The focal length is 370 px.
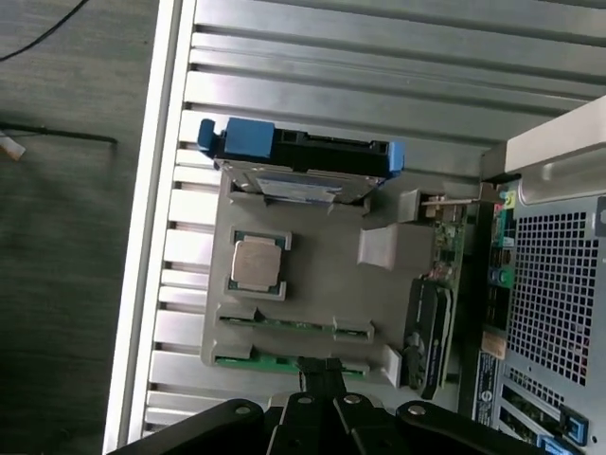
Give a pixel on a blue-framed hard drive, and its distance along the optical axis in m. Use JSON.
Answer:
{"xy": [298, 156], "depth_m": 0.215}

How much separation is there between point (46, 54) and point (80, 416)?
3.911ft

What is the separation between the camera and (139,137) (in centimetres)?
121.6

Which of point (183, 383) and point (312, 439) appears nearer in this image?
point (312, 439)

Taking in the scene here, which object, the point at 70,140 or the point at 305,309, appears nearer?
the point at 305,309

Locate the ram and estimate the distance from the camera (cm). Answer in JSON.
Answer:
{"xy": [275, 360], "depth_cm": 34.6}

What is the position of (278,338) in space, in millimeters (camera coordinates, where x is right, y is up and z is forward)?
(-23, -103, 360)

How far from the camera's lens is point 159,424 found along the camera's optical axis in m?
0.36

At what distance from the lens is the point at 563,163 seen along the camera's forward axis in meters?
0.28

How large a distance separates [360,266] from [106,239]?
3.553 feet

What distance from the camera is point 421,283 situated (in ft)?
1.04

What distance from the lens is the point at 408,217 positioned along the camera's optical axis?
341 mm

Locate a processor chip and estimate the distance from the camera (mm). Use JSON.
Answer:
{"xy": [258, 263], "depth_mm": 346}

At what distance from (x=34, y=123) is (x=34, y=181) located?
19.3cm

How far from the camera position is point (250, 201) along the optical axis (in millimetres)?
362

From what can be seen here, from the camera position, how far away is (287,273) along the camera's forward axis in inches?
14.19

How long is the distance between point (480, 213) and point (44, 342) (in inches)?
53.15

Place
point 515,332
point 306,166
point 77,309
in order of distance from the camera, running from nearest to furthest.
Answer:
point 306,166, point 515,332, point 77,309

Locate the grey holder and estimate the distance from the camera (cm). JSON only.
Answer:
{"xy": [353, 332], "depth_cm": 34.2}

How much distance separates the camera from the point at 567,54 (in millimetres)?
379

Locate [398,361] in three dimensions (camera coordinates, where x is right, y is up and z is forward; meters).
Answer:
(0.085, -0.114, 0.328)
